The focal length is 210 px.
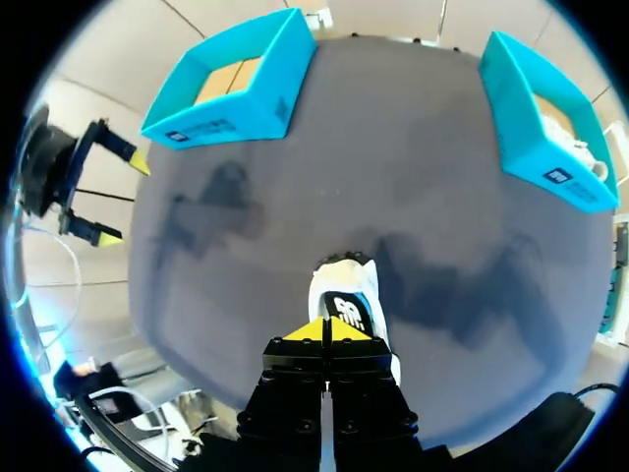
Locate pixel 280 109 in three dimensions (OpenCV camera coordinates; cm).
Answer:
(-8.3, -23.0, 30.1)

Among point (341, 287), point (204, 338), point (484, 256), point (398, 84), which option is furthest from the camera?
point (204, 338)

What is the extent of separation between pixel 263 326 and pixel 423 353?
0.28m

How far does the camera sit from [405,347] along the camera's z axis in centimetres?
29.2

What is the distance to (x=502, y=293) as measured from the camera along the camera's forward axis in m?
0.26

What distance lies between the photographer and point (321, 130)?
1.088 ft

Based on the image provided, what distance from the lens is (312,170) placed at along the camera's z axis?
0.33 m

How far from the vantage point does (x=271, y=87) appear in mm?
253

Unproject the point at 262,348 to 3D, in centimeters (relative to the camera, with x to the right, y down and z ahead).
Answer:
(-12.4, 20.2, 34.2)

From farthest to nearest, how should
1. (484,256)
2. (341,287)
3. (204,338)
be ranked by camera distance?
(204,338), (484,256), (341,287)

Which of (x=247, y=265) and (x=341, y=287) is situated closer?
(x=341, y=287)

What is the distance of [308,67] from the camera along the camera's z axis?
0.34 meters

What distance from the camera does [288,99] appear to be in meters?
0.31

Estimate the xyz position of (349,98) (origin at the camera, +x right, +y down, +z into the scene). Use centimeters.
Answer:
(4.0, -27.0, 32.2)

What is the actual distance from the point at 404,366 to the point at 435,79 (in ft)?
1.82

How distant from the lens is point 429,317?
287 mm

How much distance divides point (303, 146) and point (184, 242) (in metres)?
0.34

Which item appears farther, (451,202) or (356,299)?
(451,202)

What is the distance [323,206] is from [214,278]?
260mm

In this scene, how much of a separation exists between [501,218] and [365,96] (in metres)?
0.33

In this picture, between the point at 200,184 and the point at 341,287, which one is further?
the point at 200,184

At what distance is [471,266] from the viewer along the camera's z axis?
274mm

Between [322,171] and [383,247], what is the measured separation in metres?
0.16
